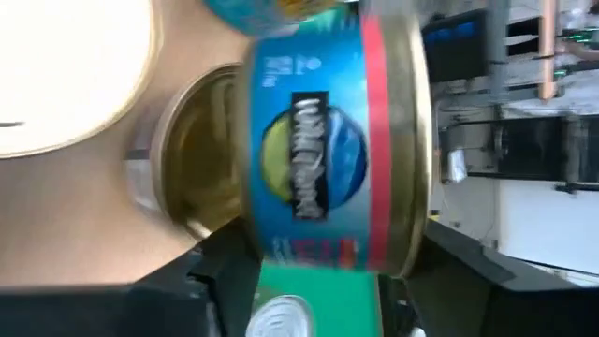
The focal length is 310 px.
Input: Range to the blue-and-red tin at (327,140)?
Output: Approximately 73 millimeters.
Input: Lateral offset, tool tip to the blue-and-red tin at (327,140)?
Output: Looks like 4 millimeters to the left.
